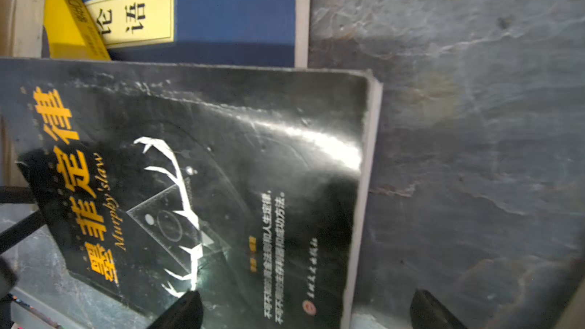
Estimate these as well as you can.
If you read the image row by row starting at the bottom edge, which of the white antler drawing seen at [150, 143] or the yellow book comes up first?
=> the white antler drawing
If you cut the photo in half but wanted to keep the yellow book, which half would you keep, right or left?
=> left
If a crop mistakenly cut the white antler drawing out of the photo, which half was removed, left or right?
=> left
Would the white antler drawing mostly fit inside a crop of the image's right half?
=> no
